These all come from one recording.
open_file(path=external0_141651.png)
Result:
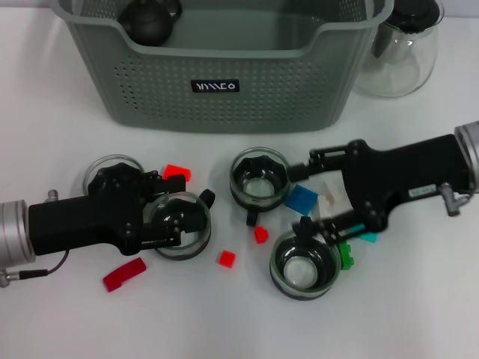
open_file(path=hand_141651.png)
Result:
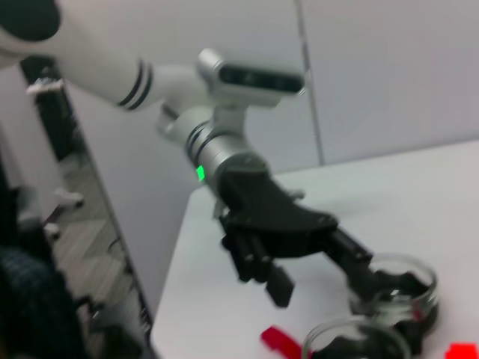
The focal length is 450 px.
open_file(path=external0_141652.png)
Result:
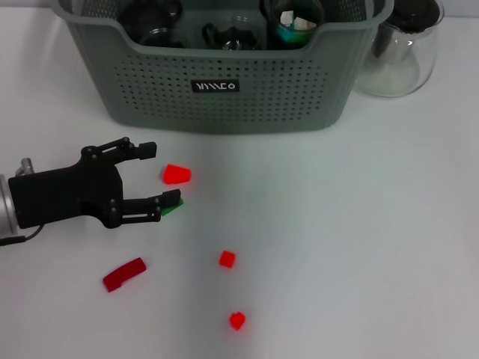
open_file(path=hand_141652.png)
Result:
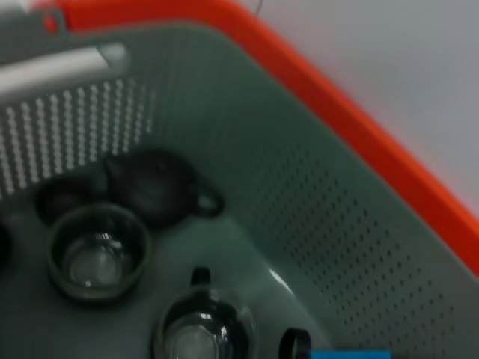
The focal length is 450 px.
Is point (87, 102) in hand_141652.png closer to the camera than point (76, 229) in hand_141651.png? Yes
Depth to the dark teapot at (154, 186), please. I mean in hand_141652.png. 0.395 meters
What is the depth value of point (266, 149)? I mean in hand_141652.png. 0.369 meters
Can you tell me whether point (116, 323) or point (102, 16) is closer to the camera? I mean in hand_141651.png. Point (102, 16)
